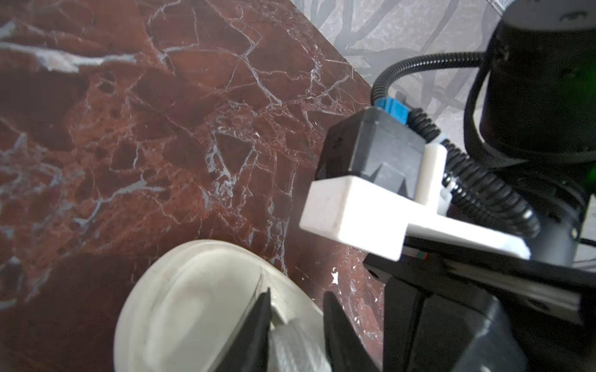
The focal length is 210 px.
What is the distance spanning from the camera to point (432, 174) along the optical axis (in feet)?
0.249

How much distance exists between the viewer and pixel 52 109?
152 millimetres

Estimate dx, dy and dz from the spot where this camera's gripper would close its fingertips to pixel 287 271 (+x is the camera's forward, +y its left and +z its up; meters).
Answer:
(0.093, 0.008, -0.021)

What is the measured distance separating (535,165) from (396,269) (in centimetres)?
9.0

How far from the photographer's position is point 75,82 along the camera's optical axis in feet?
0.549

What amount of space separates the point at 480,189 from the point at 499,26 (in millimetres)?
74

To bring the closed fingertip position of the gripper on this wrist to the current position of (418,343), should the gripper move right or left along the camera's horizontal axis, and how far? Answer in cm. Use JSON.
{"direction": "right", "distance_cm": 5.5}

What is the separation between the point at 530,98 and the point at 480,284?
8.0cm

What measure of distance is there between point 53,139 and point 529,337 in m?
0.283

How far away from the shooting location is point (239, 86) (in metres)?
0.259

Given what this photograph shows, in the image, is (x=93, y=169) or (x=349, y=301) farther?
(x=349, y=301)

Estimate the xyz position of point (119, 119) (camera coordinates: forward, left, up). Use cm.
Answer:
(17.2, 14.6, 5.1)

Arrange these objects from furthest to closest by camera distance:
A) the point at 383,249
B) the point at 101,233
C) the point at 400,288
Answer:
the point at 101,233 → the point at 400,288 → the point at 383,249

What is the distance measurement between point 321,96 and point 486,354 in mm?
332

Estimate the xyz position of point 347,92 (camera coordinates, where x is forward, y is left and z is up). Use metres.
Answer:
(0.400, -0.097, 0.165)

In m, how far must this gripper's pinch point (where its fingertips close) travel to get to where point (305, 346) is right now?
0.017

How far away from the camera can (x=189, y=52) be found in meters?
0.242

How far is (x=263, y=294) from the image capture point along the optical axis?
0.089 m

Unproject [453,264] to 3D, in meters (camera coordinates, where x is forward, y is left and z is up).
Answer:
(0.103, -0.077, -0.037)

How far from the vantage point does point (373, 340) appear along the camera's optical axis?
0.201 metres

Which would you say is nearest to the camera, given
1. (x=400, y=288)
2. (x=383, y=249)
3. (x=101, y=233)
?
(x=383, y=249)

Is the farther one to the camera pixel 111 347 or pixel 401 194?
pixel 111 347

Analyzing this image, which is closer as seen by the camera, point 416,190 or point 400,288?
point 416,190

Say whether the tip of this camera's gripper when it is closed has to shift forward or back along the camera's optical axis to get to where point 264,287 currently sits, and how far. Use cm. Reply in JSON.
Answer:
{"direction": "forward", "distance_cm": 2.9}

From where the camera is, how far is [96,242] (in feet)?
0.435

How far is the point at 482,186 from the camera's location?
83mm

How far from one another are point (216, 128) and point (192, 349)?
0.176 metres
